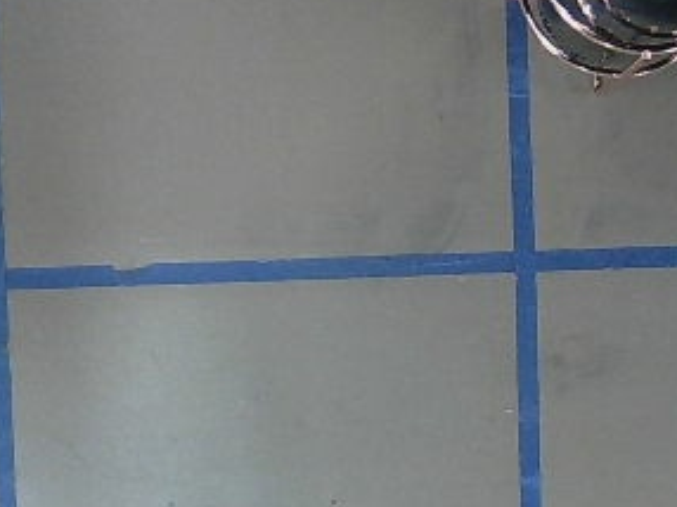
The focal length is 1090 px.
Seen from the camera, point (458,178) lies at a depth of 19.9 inches.
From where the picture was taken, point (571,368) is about 19.8 inches away.
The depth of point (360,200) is 20.0 inches.
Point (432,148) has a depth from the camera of 19.9 inches.
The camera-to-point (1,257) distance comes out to 20.6 inches.
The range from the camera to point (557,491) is 19.8 inches.
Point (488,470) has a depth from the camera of 19.9 inches.
